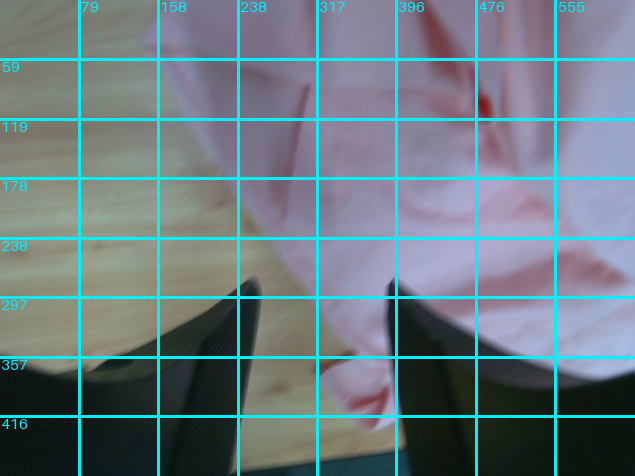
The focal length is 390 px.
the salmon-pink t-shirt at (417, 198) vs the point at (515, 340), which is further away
The point at (515, 340)
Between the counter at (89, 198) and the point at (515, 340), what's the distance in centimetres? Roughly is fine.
Around 29 cm
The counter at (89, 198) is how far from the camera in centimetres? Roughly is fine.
Around 18 cm
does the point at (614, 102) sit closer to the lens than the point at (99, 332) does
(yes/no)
Yes
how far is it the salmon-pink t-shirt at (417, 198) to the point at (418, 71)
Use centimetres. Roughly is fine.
Around 6 cm
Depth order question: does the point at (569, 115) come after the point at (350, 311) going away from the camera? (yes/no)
No
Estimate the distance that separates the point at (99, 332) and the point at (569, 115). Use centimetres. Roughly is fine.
Around 26 cm
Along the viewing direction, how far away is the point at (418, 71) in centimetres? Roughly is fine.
Around 16 cm
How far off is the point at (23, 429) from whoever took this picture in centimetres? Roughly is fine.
Around 4 cm
